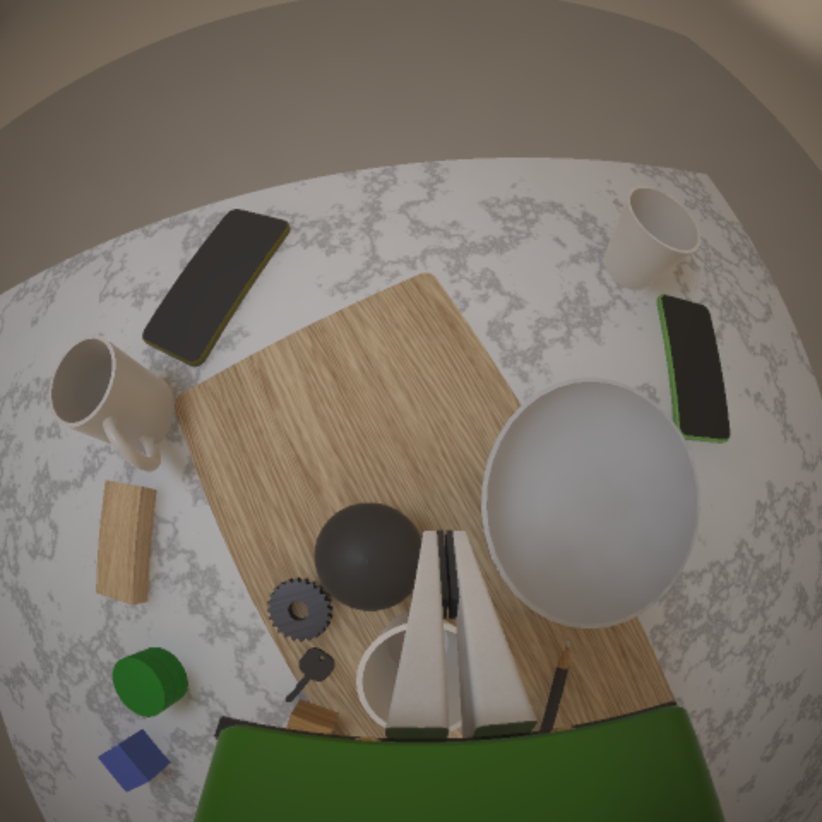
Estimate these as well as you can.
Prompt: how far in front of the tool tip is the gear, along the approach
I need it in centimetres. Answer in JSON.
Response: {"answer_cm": 6.4}

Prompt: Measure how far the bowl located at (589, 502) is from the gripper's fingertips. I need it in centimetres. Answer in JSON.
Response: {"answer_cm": 19.2}

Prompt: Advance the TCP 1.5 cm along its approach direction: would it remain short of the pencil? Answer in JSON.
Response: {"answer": true}

